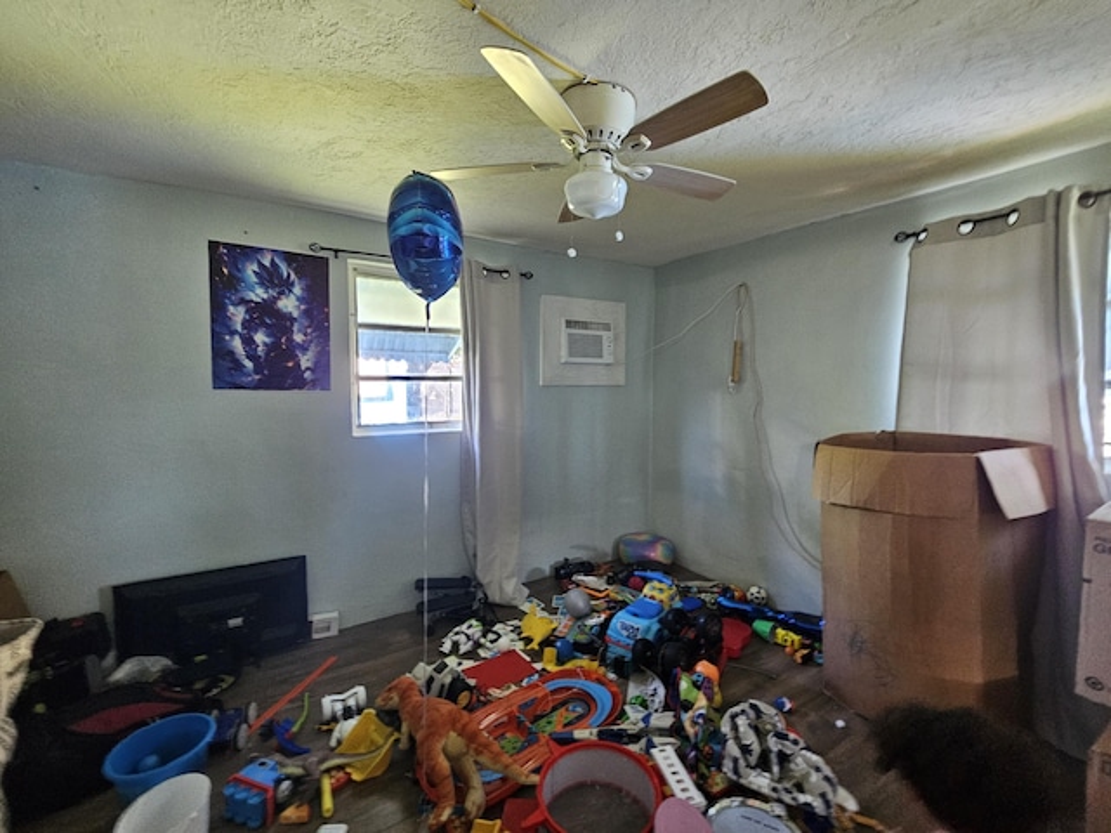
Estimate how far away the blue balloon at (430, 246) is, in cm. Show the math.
Edge pixels: (418, 171), (432, 303)
Physical size ≈ 39.0 cm
Size in pixels = √((432 - 418)² + (303 - 171)²) = 133 px
Focal length ≈ 460 px
Depth = focal length × physical size / size in pixels = 460 × 39.0 / 133 = 134.9 cm
